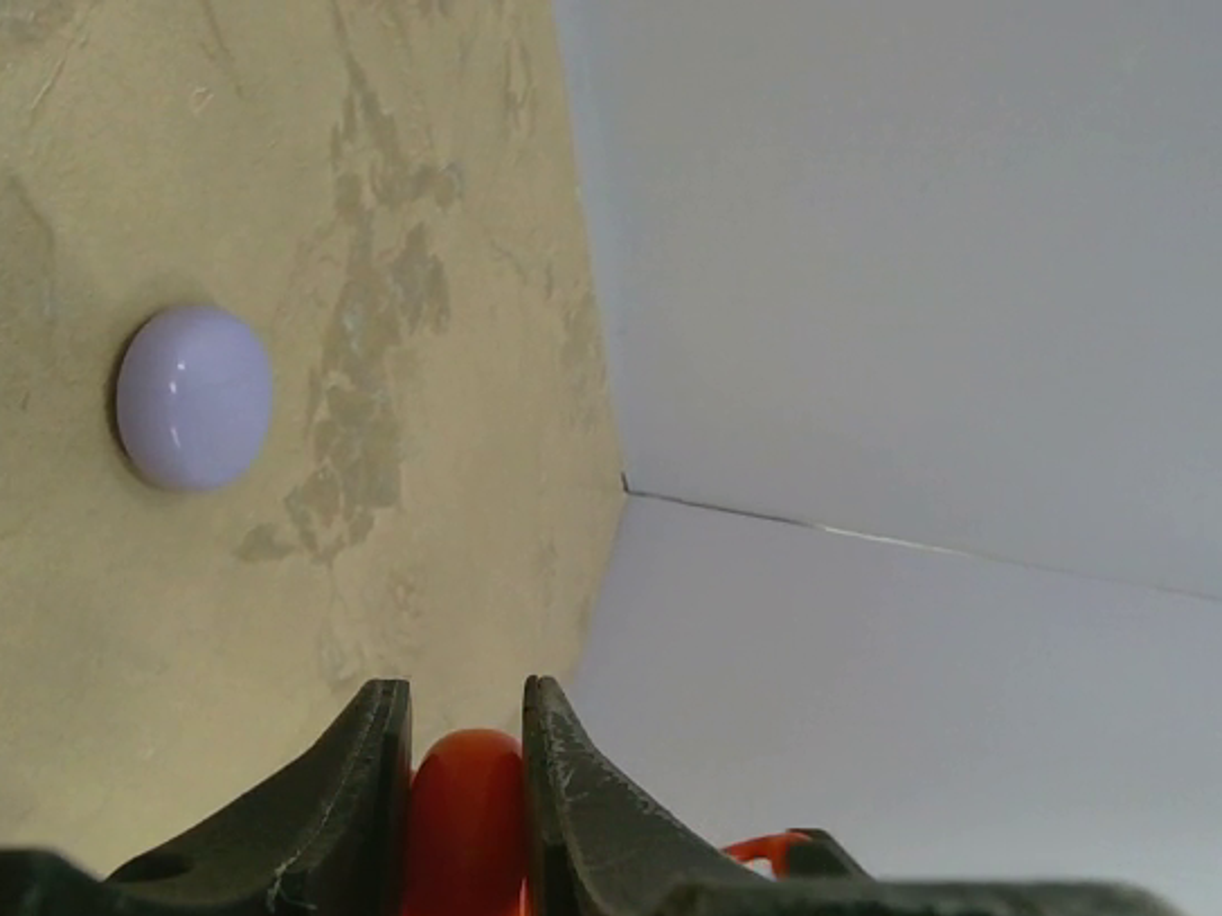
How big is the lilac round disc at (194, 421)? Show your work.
Physical span ≈ 4.7 cm
Edges: (194, 307), (194, 489)
Span in pixels = 489 − 307 = 182 px
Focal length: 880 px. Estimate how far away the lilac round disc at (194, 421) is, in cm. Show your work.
Depth = focal length × physical span ÷ span in pixels = 880 × 4.7 ÷ 182 = 22.7 cm
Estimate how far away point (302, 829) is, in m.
0.084
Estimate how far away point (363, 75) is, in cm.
29.6
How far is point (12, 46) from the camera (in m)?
0.174
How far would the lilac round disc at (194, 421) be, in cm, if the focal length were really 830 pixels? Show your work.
Depth = focal length × physical span ÷ span in pixels = 830 × 4.7 ÷ 182 = 21.4 cm
